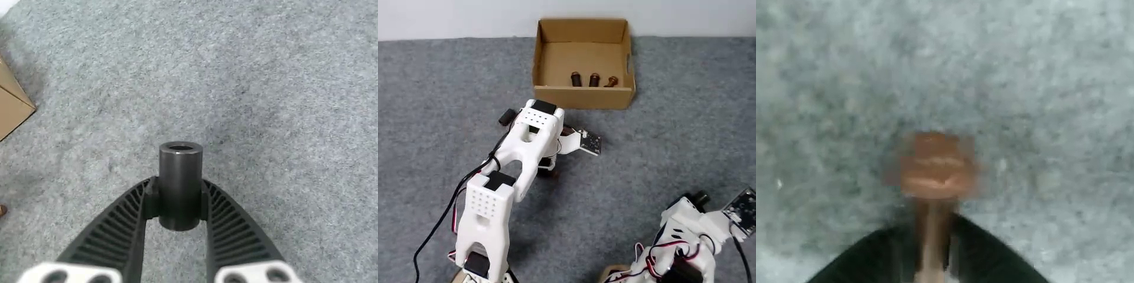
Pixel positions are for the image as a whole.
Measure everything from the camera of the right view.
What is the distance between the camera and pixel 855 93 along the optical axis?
12.5 cm

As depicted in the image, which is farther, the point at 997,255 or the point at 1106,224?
the point at 1106,224

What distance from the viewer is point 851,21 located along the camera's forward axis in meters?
0.114

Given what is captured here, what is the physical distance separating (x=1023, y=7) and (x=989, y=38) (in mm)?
12

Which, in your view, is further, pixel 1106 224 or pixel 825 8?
pixel 1106 224

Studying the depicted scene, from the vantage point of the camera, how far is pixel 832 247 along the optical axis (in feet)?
0.494

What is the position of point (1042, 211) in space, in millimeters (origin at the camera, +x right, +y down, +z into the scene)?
(34, 25, 149)

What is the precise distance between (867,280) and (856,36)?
0.212 feet

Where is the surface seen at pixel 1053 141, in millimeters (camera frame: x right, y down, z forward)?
(35, 0, 137)

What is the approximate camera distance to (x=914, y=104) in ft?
0.418

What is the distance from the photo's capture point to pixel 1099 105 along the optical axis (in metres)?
0.132

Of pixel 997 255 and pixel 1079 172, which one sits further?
pixel 1079 172

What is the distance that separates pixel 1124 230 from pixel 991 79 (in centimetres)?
8.0

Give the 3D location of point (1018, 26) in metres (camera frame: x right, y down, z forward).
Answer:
(0.020, -0.032, 0.118)

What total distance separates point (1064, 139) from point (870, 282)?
7.6 centimetres

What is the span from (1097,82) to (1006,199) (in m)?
0.048

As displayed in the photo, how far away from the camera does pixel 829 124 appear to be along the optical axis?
0.129m

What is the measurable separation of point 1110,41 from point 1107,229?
2.79 inches

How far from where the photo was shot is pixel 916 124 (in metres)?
0.130

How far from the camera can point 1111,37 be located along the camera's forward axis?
0.122m

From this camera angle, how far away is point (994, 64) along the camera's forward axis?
0.403ft
